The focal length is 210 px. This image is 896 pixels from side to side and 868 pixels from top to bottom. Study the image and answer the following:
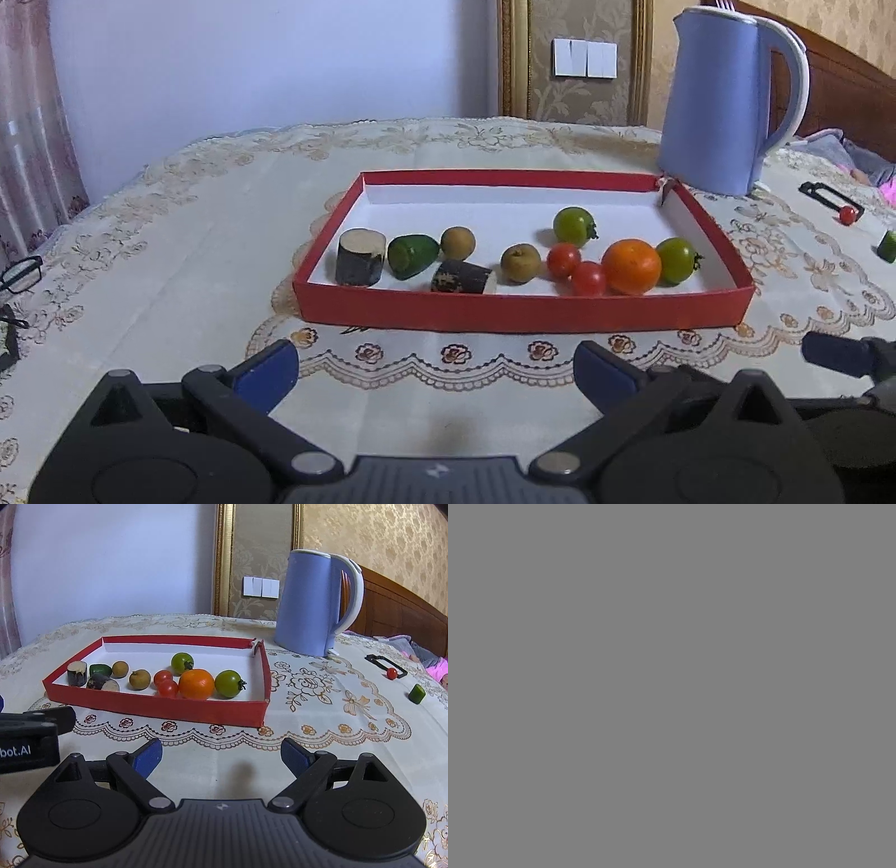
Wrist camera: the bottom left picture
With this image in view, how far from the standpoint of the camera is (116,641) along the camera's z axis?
37.9cm

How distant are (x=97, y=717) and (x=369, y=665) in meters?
0.552

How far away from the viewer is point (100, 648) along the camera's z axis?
0.370 m

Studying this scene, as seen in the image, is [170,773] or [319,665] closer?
[170,773]

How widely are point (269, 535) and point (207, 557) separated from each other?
1.020 ft

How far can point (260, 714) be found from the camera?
21.5 centimetres

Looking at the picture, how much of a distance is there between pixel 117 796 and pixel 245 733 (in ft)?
0.579

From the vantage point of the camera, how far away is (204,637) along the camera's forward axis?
0.371 metres

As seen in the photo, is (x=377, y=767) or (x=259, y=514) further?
(x=259, y=514)

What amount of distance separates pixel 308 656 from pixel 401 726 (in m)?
0.248

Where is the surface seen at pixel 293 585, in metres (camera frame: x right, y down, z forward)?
(0.148, -0.215, 0.392)

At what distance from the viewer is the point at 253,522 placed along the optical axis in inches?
28.33

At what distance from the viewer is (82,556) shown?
716 mm

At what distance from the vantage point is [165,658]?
1.185 feet

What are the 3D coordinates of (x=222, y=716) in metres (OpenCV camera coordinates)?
(-0.001, 0.033, 0.219)

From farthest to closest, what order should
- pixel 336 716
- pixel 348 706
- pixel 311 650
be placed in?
pixel 311 650 > pixel 348 706 > pixel 336 716

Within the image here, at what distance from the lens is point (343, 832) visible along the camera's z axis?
0.038 m

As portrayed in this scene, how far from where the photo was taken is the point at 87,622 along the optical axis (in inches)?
24.81

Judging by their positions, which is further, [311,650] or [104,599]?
[104,599]

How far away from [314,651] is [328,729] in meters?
0.244

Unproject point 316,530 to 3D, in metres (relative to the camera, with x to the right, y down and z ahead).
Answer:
(0.484, -0.811, 0.788)

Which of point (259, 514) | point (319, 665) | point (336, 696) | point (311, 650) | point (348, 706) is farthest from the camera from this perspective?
point (259, 514)

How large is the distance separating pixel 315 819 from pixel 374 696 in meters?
0.347
